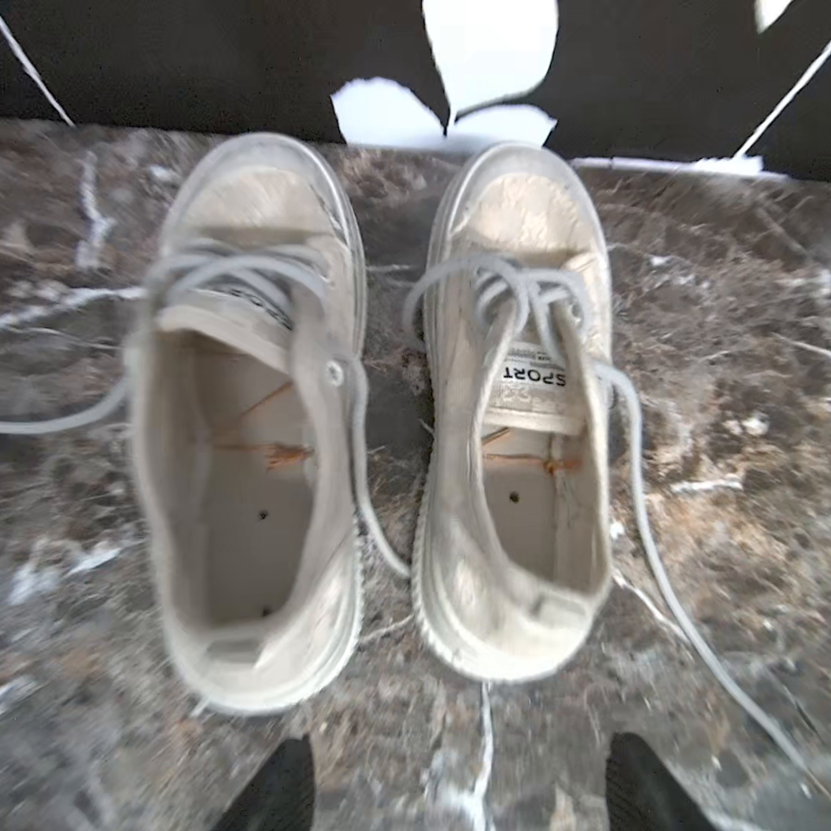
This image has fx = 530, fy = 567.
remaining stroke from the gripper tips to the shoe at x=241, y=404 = 0.17 meters
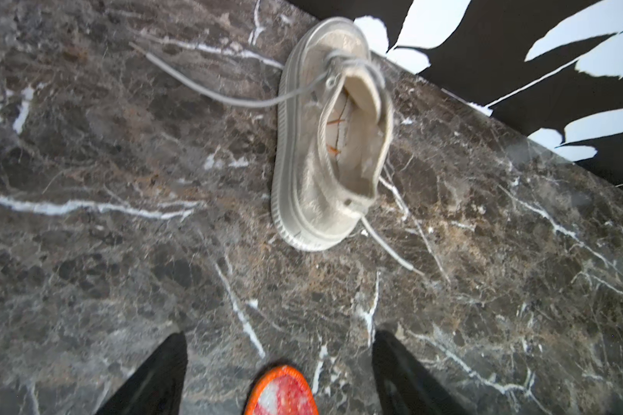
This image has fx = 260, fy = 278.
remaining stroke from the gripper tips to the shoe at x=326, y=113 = 0.15 meters
